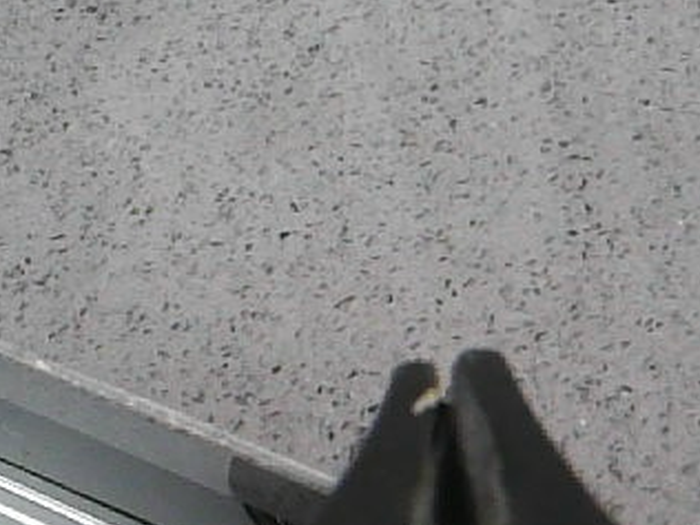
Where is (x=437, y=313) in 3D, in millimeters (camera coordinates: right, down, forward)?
(21, 12, 267)

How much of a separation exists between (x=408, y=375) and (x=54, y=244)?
0.697 feet

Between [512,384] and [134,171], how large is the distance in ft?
0.731

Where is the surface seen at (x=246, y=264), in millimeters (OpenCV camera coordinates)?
(-26, 0, 287)

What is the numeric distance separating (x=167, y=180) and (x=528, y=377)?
4.67 inches

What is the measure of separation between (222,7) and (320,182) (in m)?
0.083

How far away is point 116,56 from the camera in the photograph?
34.3 cm

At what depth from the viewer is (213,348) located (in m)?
0.274

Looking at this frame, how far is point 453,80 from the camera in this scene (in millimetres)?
309

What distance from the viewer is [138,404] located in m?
0.272

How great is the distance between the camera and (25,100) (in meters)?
0.338

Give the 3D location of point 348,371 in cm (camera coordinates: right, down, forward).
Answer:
(0.0, 2.5, 26.3)

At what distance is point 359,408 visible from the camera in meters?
0.257

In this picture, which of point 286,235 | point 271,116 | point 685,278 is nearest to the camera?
point 685,278

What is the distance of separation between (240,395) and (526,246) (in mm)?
78

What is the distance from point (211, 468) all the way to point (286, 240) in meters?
0.059

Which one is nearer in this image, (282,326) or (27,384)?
(282,326)

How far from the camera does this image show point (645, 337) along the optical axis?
0.252 metres

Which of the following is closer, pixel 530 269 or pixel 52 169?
pixel 530 269

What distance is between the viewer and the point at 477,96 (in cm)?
30.4

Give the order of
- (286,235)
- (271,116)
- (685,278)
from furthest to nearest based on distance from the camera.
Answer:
(271,116), (286,235), (685,278)

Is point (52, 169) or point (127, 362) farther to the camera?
point (52, 169)

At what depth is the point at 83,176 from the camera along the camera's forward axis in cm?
31.6
